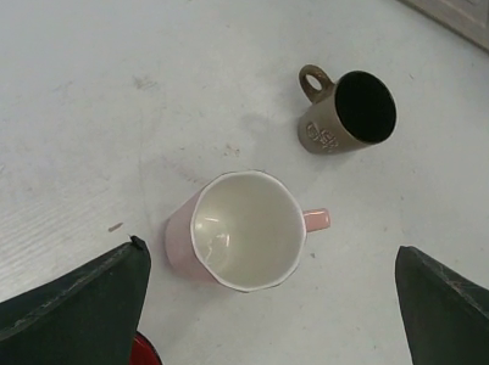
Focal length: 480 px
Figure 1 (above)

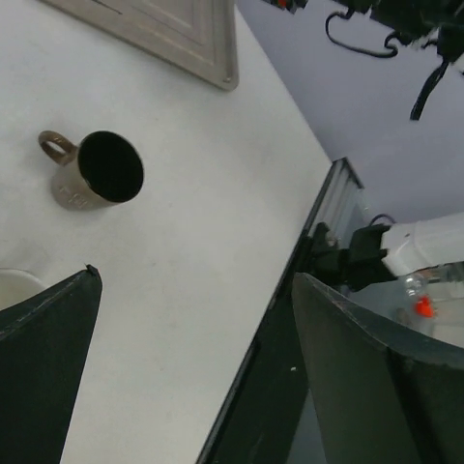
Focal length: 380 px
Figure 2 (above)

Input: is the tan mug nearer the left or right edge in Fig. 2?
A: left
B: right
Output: A
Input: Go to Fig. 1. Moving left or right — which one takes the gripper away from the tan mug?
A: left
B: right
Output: A
